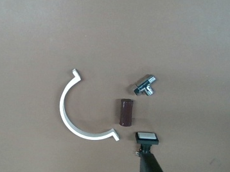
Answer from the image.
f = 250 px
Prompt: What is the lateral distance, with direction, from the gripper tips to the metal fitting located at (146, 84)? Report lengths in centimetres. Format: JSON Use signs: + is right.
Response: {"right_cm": 15.8}

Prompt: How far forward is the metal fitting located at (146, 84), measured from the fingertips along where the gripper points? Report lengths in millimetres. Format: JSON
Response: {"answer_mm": 418}

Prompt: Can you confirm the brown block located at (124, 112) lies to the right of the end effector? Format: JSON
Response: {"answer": true}

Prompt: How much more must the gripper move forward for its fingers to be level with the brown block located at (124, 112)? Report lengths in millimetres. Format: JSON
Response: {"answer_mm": 418}

